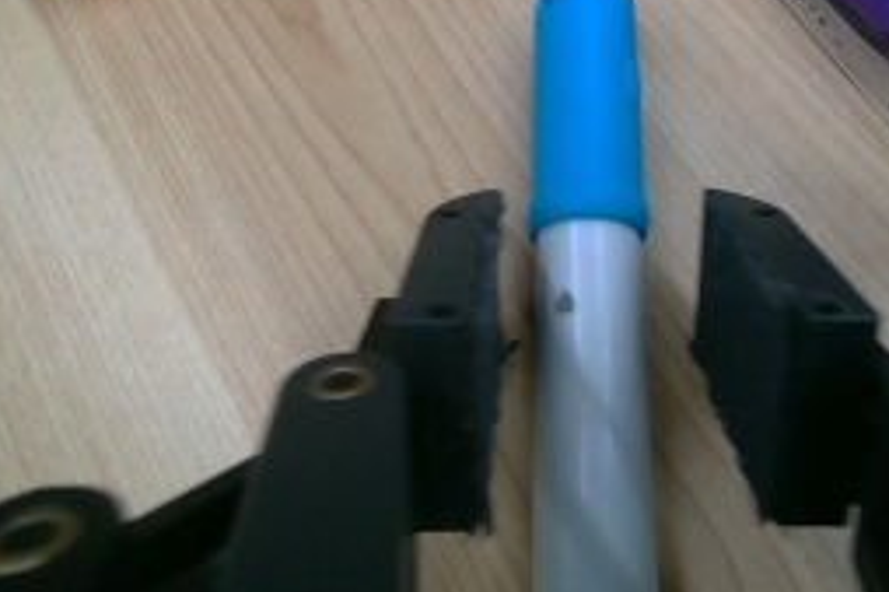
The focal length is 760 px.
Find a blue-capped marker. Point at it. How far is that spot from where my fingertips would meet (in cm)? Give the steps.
Where the fingertips would meet: at (598, 244), depth ≈ 11.2 cm
Blue-capped marker: at (586, 211), depth ≈ 9.2 cm
Forward = object depth - fingertip depth = 9.2 - 11.2 = -2.0 cm
Right of the fingertips ≈ -0.3 cm
Down from the fingertips ≈ -0.5 cm
Total distance = √(forward² + right² + down²) = √((-2.0)² + (-0.3)² + (-0.5)²) = 2.1 cm
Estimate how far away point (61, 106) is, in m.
0.125
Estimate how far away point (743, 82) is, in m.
0.128
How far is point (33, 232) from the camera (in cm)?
11.6
